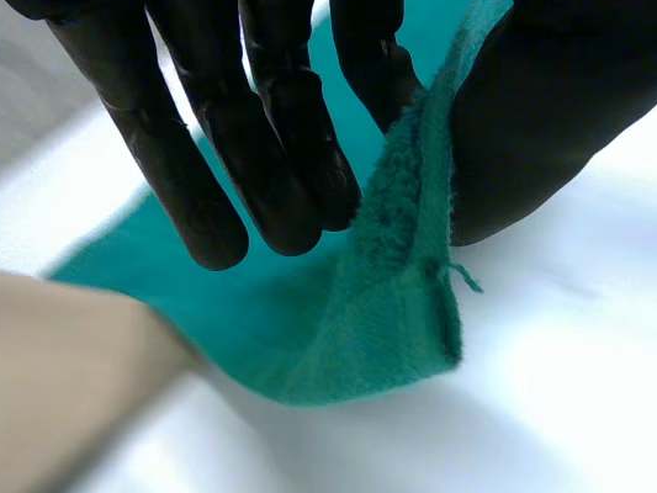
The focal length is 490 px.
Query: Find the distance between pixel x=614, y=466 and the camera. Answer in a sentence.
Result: Looking through the camera, pixel x=614, y=466 is about 17.3 centimetres away.
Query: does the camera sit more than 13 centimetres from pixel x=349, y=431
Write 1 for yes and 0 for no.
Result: 1
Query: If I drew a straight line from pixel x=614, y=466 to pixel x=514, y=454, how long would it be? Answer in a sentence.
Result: The direct distance between pixel x=614, y=466 and pixel x=514, y=454 works out to 3.6 centimetres.
